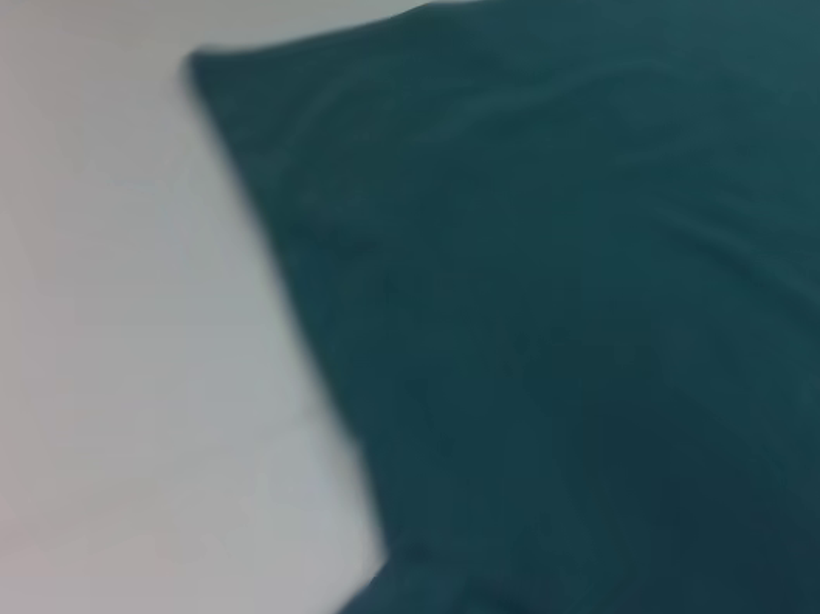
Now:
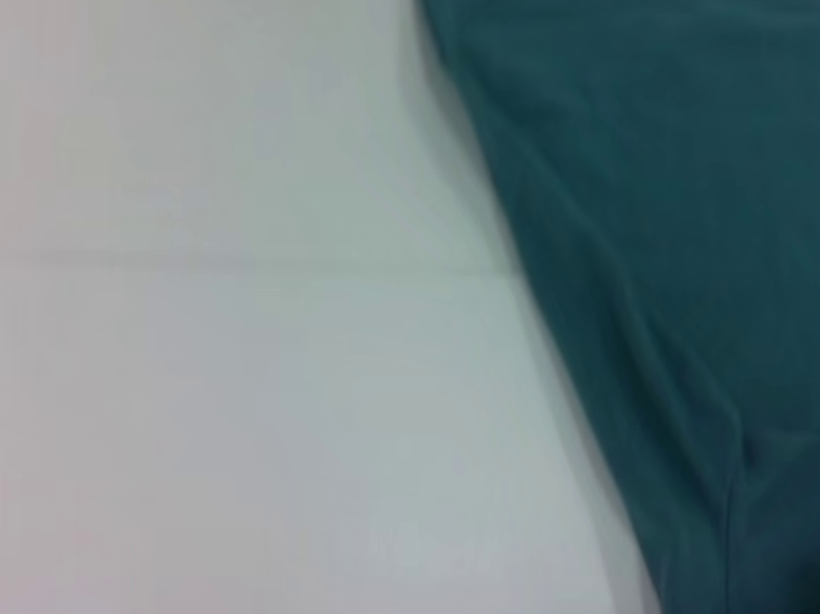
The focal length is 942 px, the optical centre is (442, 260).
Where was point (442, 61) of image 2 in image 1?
[271, 238]
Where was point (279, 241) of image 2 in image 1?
[194, 435]
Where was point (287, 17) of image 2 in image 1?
[133, 255]
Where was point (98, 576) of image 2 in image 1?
out of view
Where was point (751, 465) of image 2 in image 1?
[610, 449]
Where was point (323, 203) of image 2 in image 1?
[218, 391]
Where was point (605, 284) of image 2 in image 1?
[459, 360]
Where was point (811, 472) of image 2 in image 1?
[655, 434]
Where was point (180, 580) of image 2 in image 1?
out of view
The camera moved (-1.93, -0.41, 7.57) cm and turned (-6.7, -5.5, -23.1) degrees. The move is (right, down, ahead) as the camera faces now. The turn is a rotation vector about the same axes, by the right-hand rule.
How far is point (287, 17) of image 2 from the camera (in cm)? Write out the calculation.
In image 1: (133, 255)
Lens distortion: small
With the camera's turn undone = (133, 255) rotated by (6.7, 5.5, 23.1) degrees = (272, 46)
Disparity in y = 46 - 17 = 29 px
Pixels from centre = 46 - 260 = -214 px
Depth = (focal length * move down - pixels from centre * move ahead) / disparity = (942 * (-0.41) - (-214) * 7.57) / 29 = (-386.22 - (-1619.98)) / 29 = 1233.76 / 29 = 42.5 cm
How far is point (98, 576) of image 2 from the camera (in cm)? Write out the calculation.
In image 1: out of view, so can't triangulate
Depth by eye ~ 22.8 cm
